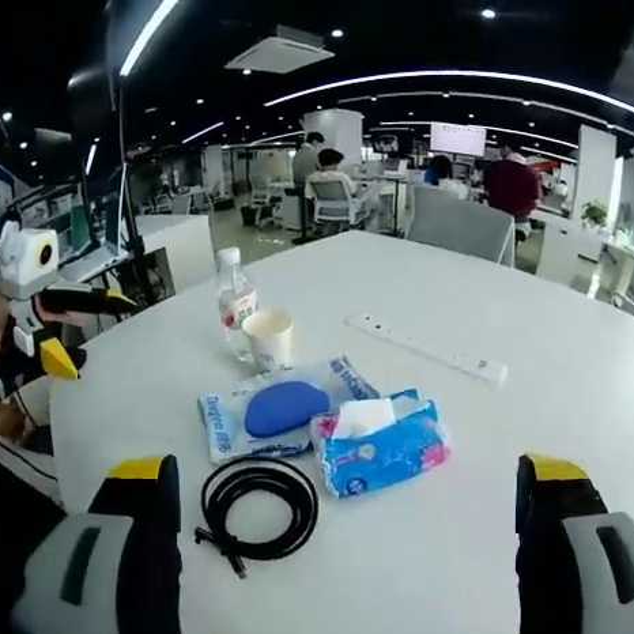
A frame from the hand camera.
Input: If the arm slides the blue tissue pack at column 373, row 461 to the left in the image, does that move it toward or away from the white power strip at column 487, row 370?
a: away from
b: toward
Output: a
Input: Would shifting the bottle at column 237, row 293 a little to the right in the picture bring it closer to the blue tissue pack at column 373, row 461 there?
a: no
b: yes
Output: b
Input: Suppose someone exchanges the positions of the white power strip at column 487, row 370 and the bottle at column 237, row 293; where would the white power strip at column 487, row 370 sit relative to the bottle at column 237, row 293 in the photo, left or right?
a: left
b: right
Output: a
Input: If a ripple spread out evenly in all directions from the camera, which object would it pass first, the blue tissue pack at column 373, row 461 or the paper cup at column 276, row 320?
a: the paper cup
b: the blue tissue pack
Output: b
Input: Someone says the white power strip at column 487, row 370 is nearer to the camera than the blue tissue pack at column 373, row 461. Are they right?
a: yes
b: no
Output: b
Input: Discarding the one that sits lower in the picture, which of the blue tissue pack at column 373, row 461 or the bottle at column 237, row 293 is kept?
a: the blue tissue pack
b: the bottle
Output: b
